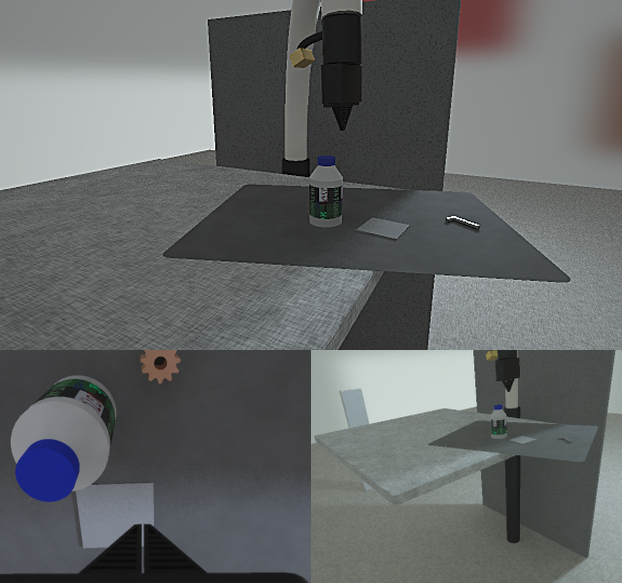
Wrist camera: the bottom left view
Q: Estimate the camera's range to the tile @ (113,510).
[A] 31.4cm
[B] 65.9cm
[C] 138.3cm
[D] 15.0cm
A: [A] 31.4cm
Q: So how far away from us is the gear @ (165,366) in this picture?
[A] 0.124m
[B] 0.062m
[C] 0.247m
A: [C] 0.247m
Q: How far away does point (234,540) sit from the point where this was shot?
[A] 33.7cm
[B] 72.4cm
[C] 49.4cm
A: [A] 33.7cm
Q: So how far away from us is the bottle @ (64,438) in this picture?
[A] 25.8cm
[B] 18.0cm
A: [B] 18.0cm
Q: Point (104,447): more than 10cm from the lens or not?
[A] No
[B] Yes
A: [B] Yes
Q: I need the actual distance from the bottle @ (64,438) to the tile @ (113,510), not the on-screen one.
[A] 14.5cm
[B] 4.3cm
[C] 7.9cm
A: [A] 14.5cm
